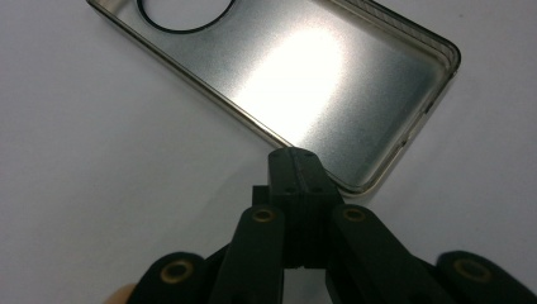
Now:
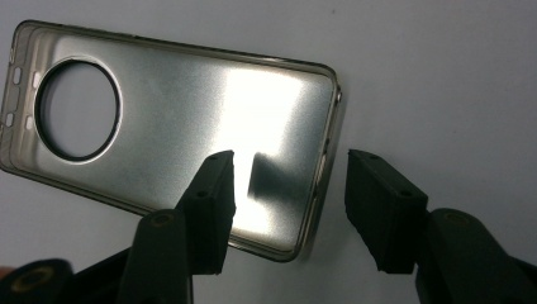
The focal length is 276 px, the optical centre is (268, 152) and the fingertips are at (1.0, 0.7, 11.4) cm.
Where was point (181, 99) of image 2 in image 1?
[295, 21]
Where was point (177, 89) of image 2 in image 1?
[295, 12]
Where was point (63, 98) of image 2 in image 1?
out of view
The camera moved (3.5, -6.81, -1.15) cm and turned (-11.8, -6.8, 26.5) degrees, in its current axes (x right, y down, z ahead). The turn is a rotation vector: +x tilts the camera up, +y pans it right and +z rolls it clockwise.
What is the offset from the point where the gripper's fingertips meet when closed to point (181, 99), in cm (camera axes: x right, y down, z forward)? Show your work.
Same point in image 1: (295, 21)
Lens distortion: small
Corrected for the turn = (295, 21) rotated by (11.8, 6.8, -26.5) degrees = (249, -63)
Disparity in y = -63 − 99 = -162 px
Pixels from centre = -63 − 152 = -215 px
Depth = (focal length × move down − pixels from centre × move ahead) / disparity = (276 × (-6.81) − (-215) × (-1.15)) / (-162) = (-1879.56 − 247.25) / (-162) = -2126.81 / (-162) = 13.1 cm
Right of the camera = (x − centre x) × depth / focal length = (181 − 268) × 13.1 / 276 = -4.1 cm
Down from the camera = (y − centre y) × depth / focal length = (99 − 152) × 13.1 / 276 = -2.5 cm
From the fingertips = (right, down, depth) − fingertips = (-4.1, -2.5, 13.1) − (1.0, 0.7, 11.4) = (-5.1, -3.2, 1.7) cm
Between the fingers? no
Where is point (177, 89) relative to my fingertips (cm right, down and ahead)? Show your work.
Same point in image 1: (295, 12)
Lens distortion: small
Corrected for the turn = (295, 12) rotated by (11.8, 6.8, -26.5) degrees = (244, -73)
Disparity in y = -73 − 89 = -162 px
Pixels from centre = -73 − 152 = -225 px
Depth = (focal length × move down − pixels from centre × move ahead) / disparity = (276 × (-6.81) − (-225) × (-1.15)) / (-162) = (-1879.56 − 258.75) / (-162) = -2138.31 / (-162) = 13.2 cm
Right of the camera = (x − centre x) × depth / focal length = (177 − 268) × 13.2 / 276 = -4.4 cm
Down from the camera = (y − centre y) × depth / focal length = (89 − 152) × 13.2 / 276 = -3.0 cm
From the fingertips = (right, down, depth) − fingertips = (-4.4, -3.0, 13.2) − (1.0, 0.7, 11.4) = (-5.4, -3.7, 1.8) cm
Between the fingers? no
